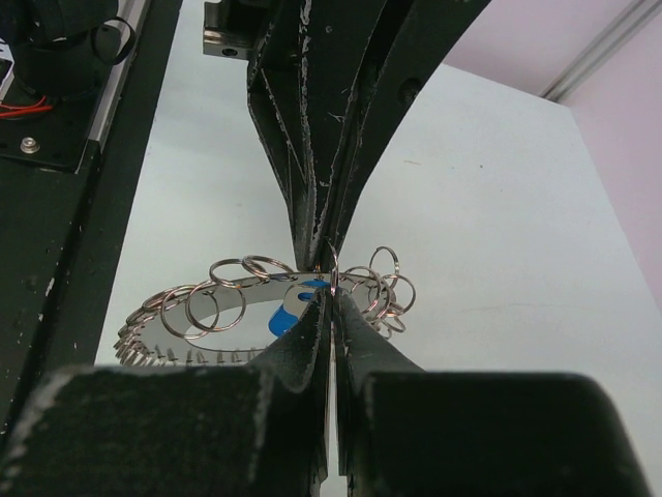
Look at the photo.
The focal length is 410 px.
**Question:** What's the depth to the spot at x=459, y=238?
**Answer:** Roughly 49.7 cm.

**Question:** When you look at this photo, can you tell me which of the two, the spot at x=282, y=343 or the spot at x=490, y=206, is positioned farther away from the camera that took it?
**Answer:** The spot at x=490, y=206.

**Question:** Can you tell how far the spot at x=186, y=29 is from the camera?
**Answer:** Roughly 49.6 cm.

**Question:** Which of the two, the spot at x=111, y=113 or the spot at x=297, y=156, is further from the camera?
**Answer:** The spot at x=111, y=113.

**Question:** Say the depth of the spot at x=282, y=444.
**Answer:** Roughly 4.6 cm.

